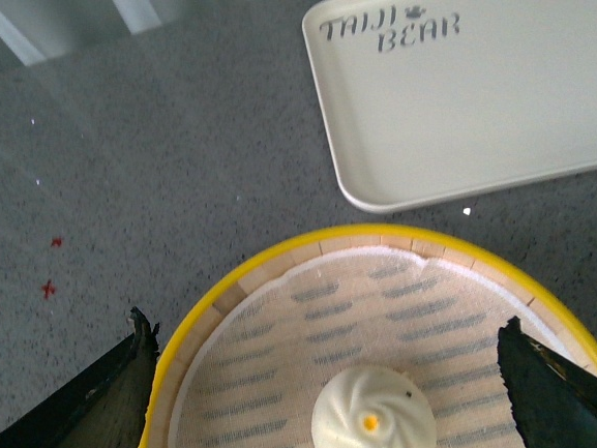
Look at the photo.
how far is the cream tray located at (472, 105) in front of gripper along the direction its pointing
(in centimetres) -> Roughly 28.0 centimetres
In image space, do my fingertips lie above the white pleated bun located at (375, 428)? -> Yes
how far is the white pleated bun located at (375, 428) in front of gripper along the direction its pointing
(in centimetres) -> Roughly 4.0 centimetres
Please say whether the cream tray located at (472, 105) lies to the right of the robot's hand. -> Yes
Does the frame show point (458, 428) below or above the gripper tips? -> Below
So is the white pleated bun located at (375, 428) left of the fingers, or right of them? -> Right
